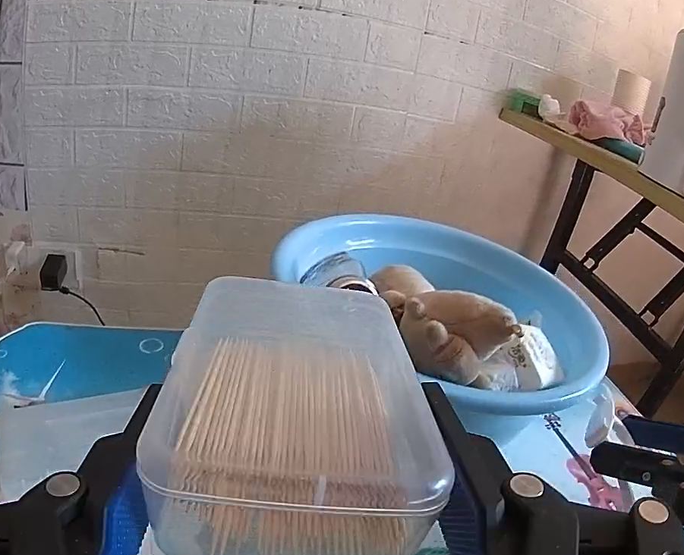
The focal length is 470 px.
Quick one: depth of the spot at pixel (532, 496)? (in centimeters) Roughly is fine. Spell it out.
seven centimetres
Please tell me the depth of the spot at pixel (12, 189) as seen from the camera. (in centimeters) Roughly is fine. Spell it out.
seventy centimetres
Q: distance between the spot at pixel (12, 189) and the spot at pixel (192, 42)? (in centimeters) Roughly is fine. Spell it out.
forty-three centimetres
